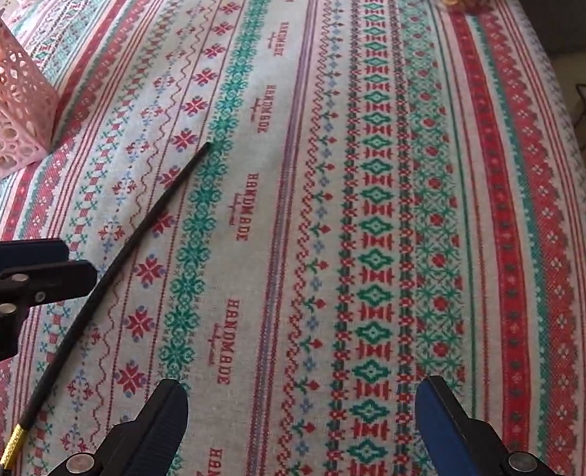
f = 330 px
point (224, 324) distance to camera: 7 in
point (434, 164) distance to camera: 8 in
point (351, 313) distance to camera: 7 in
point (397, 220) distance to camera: 8 in
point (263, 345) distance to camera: 7 in
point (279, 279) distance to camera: 8 in
